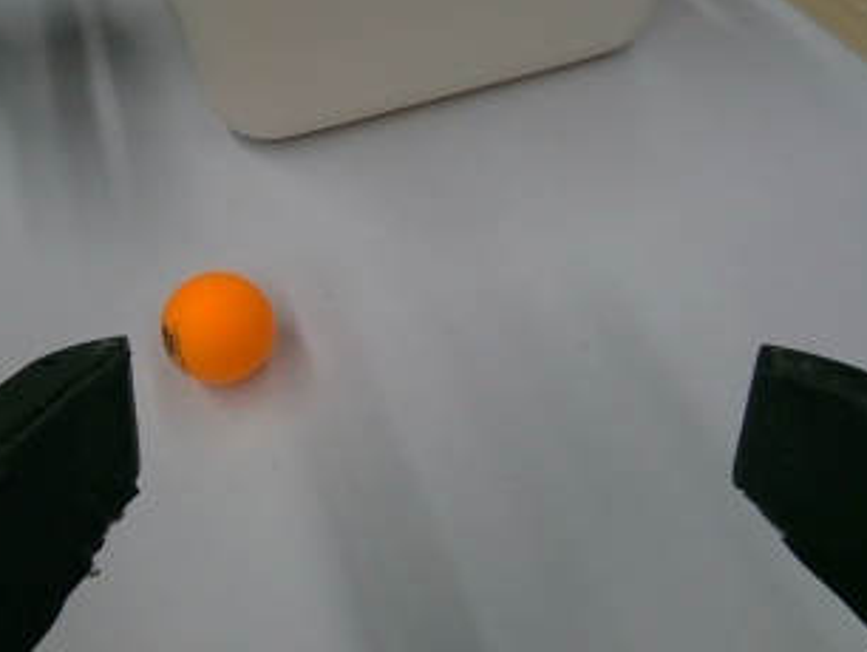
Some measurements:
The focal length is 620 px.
Give the depth of the ball relative to the camera. About 0.208 metres.
What gripper opening do I need for the ball? About 0.038 metres.
